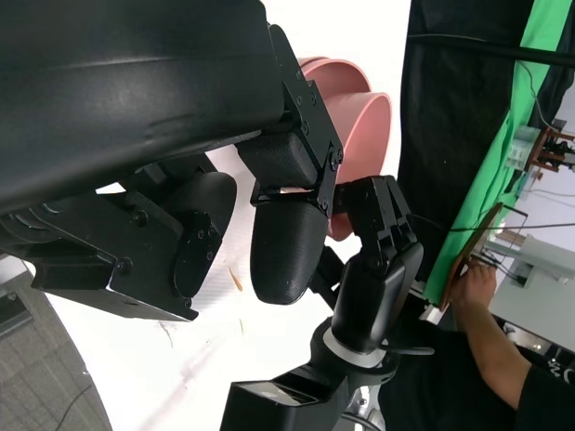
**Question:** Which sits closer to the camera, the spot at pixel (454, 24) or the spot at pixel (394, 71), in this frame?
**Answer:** spot at pixel (394, 71)

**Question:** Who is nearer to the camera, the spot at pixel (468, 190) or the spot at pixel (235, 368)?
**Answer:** spot at pixel (235, 368)

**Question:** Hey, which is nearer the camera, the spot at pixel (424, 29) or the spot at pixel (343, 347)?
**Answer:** spot at pixel (343, 347)

